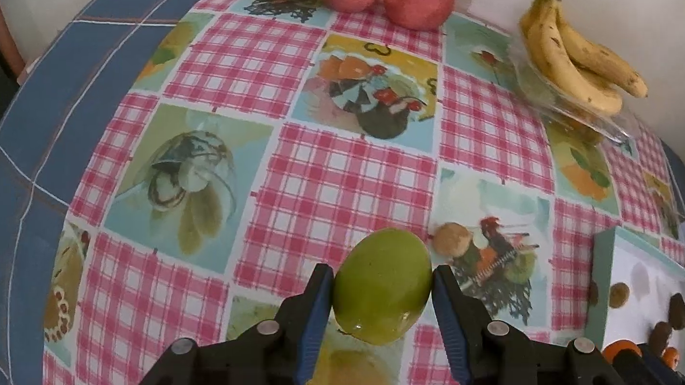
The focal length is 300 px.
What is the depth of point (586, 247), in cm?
24.5
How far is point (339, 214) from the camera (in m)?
0.204
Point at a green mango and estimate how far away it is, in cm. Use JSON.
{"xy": [383, 286], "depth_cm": 10.3}
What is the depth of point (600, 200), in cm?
26.8
